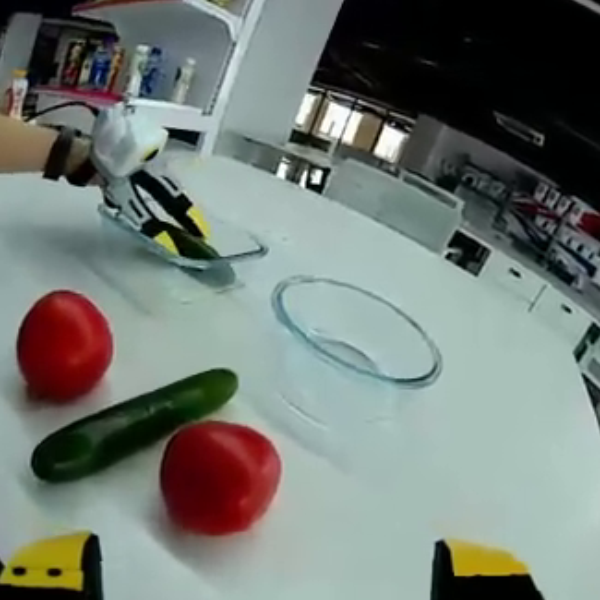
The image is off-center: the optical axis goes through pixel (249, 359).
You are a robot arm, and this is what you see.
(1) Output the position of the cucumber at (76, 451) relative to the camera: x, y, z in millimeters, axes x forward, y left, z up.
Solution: 192, 110, -53
